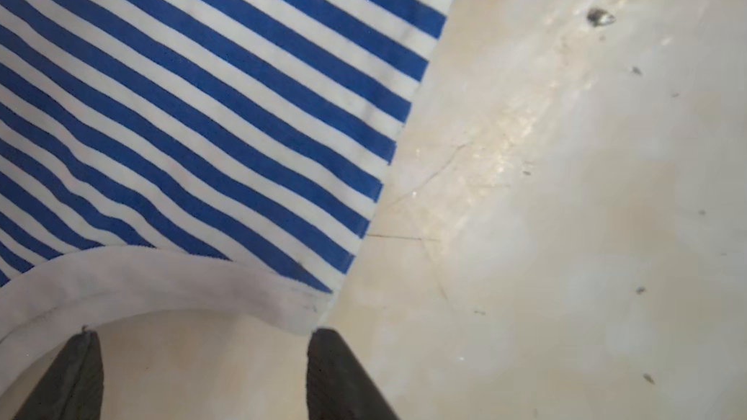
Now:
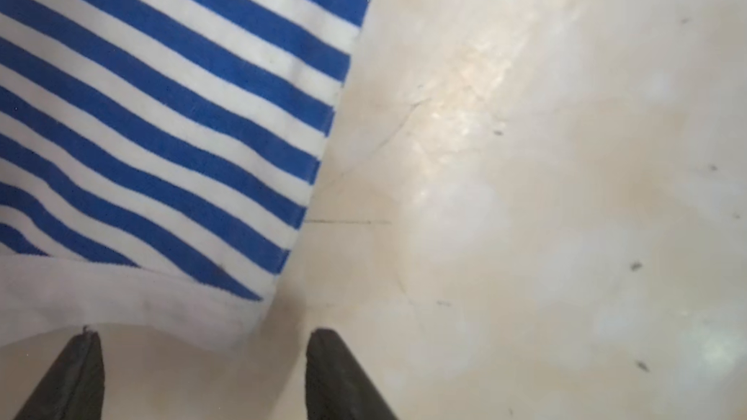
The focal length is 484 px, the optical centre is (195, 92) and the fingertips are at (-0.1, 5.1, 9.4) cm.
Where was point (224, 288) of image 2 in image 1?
[302, 281]
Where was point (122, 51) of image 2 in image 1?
[231, 88]
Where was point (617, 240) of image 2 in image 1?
[624, 267]
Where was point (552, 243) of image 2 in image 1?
[570, 267]
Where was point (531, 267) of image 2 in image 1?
[553, 286]
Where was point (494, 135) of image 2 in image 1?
[523, 174]
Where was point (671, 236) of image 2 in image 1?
[669, 267]
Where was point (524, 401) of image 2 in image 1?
[547, 403]
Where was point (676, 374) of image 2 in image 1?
[678, 388]
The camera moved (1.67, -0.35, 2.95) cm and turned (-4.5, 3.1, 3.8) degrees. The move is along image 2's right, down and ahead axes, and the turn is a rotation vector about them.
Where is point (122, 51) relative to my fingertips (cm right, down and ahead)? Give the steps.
In image 1: (231, 88)
Lens distortion: small
Without the rotation = (231, 88) rotated by (4.5, -3.1, -3.8) degrees = (203, 48)
Parallax in x = 203 − 122 = 81 px
Pixels from centre = 203 − 195 = 8 px
Depth = (focal length × move right − pixels from centre × move ahead) / parallax = (484 × 1.67 − 8 × 2.95) / 81 = (808.28 − 23.6) / 81 = 784.68 / 81 = 9.7 cm
Right of the camera = (x − centre x) × depth / focal length = (122 − 195) × 9.7 / 484 = -1.5 cm
Down from the camera = (y − centre y) × depth / focal length = (51 − 92) × 9.7 / 484 = -0.8 cm
From the fingertips = (right, down, depth) − fingertips = (-1.5, -0.8, 9.7) − (-0.1, 5.1, 9.4) = (-1.4, -5.9, 0.3) cm
Between the fingers? no
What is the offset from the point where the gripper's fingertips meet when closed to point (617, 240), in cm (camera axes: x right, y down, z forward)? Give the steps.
In image 1: (624, 267)
Lens distortion: small, but non-square pixels can throw off triangulation
Estimated depth ≈ 8.9 cm
Right of the camera = (x − centre x) × depth / focal length = (617 − 195) × 8.9 / 484 = 7.8 cm
Down from the camera = (y − centre y) × depth / focal length = (240 − 92) × 8.9 / 484 = 2.7 cm
From the fingertips = (right, down, depth) − fingertips = (7.8, 2.7, 8.9) − (-0.1, 5.1, 9.4) = (7.9, -2.4, -0.5) cm
Between the fingers? no
